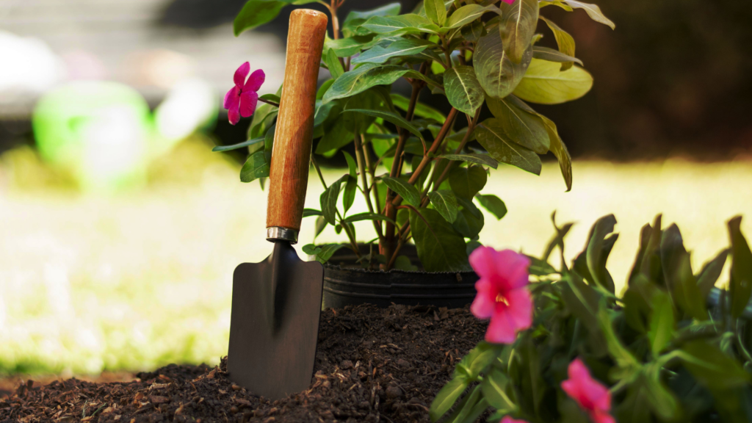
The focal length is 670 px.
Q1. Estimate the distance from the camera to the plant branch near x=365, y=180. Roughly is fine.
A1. Around 22 in.

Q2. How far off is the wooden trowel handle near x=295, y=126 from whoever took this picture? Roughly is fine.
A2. Around 18 in.

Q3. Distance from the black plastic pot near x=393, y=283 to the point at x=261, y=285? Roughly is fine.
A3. Around 4 in.

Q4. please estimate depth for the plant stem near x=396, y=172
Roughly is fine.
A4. Around 21 in.

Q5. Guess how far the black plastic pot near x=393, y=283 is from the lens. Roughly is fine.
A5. Around 19 in.

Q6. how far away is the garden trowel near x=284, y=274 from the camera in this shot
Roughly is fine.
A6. Around 19 in.

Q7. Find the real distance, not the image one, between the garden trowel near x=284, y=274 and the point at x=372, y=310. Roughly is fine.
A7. Around 3 in.

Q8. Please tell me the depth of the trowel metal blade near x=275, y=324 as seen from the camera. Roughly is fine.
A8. Around 18 in.

